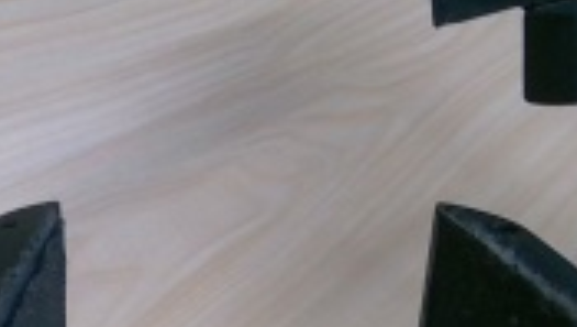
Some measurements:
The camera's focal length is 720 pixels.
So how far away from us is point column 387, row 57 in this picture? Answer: 44 centimetres
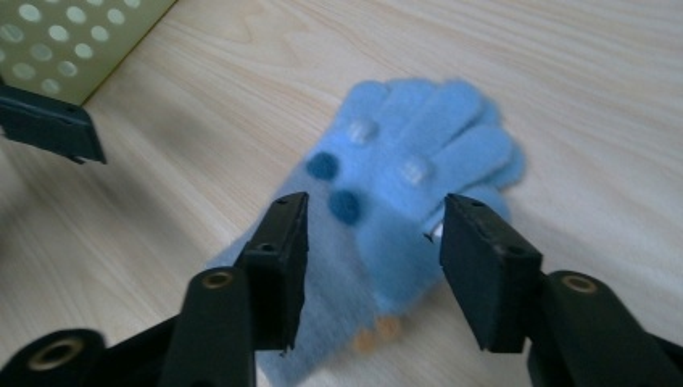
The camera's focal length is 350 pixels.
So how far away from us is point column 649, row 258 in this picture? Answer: 12 centimetres
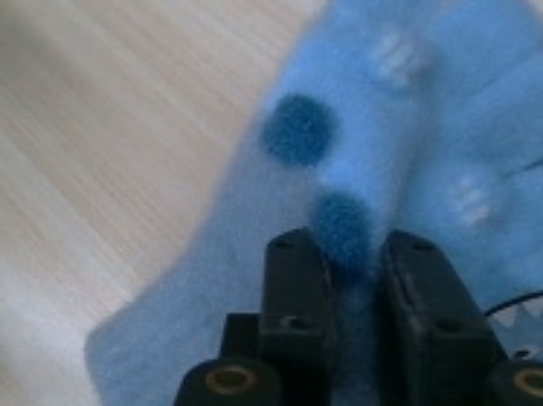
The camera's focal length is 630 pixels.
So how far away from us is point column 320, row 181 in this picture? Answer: 9 centimetres
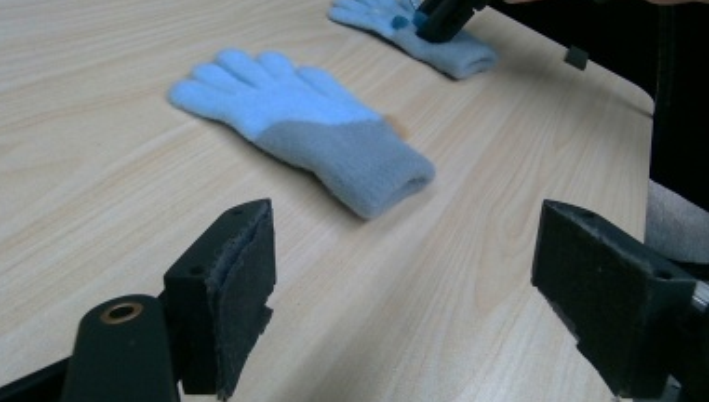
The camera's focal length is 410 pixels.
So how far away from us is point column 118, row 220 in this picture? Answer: 15 centimetres
